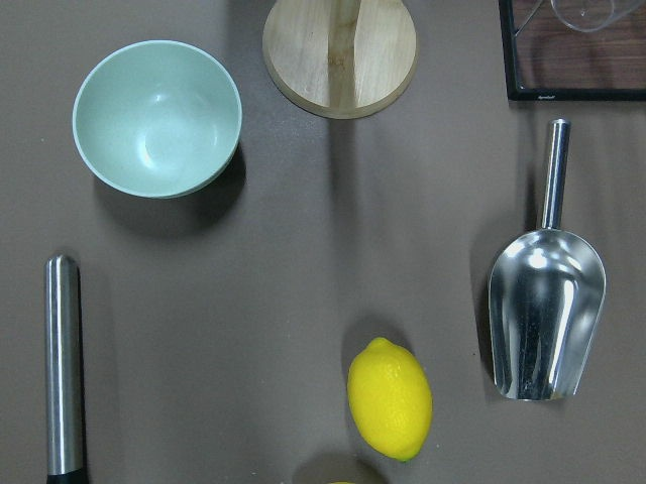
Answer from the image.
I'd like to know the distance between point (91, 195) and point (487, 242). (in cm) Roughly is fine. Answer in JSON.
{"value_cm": 36}
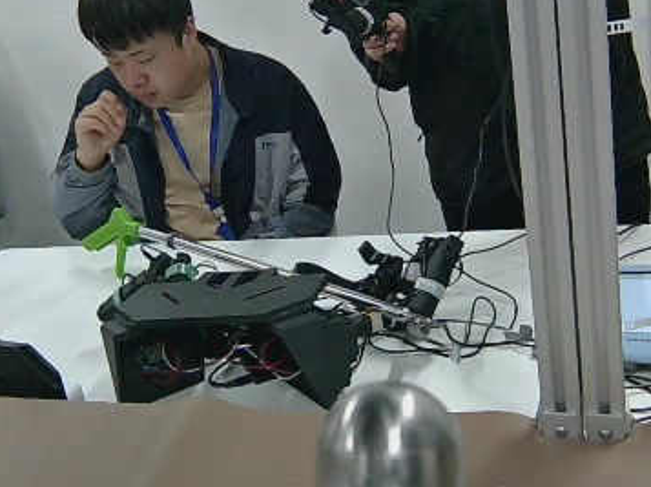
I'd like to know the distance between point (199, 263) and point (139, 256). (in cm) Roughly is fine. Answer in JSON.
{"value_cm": 33}
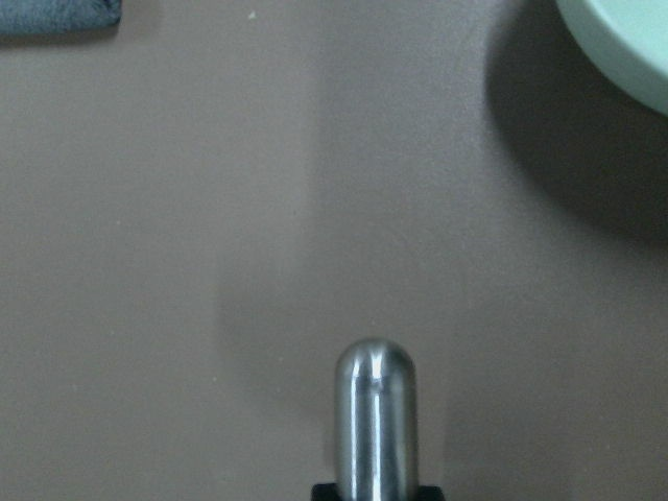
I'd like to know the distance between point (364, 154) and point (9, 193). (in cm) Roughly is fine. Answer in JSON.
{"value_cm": 16}
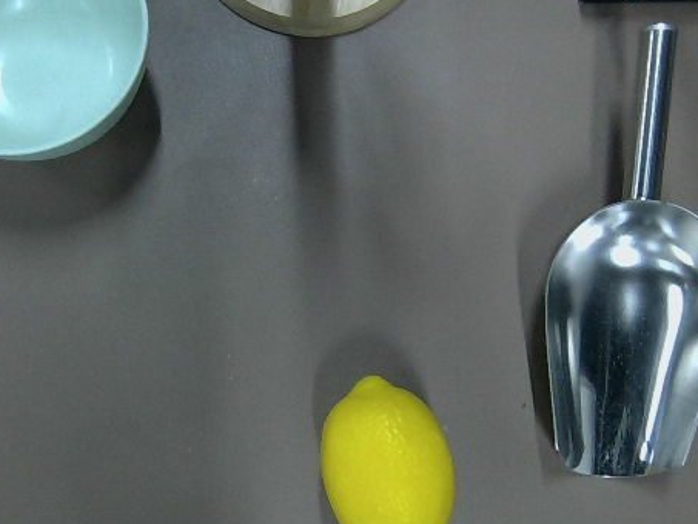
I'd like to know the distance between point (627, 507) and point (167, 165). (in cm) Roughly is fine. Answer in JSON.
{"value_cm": 32}
